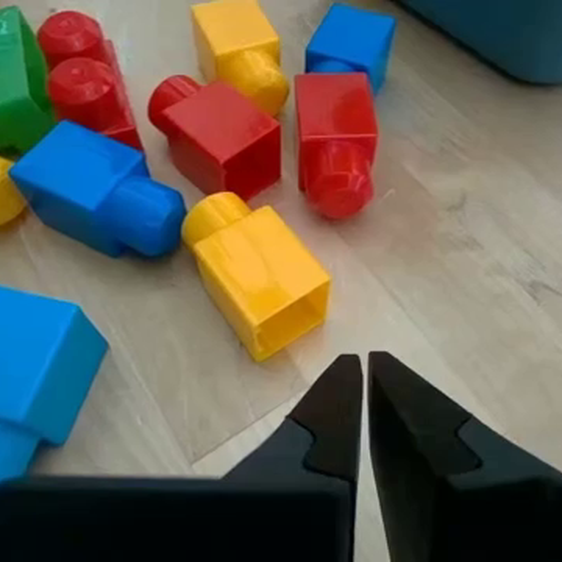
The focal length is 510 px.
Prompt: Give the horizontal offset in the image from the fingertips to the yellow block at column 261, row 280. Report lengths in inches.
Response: 1.1 inches to the left

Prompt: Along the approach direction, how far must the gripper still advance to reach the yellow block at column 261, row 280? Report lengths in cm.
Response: 5.8 centimetres

